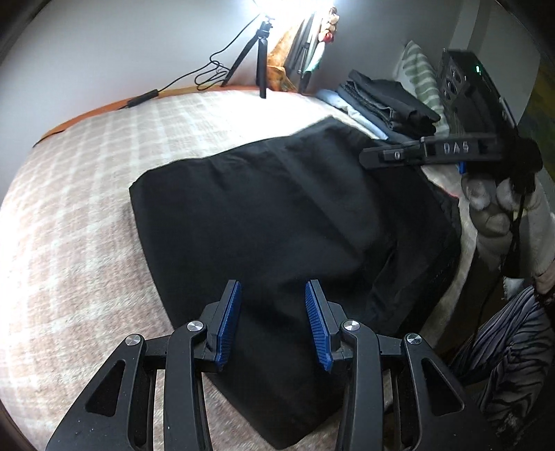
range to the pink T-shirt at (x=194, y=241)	No pink T-shirt visible.
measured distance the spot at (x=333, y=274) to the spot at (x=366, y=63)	836 millimeters.
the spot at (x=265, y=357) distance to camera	103 millimeters.
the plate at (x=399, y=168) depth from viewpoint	Plate not visible.
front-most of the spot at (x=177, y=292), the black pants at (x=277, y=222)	The spot at (x=177, y=292).
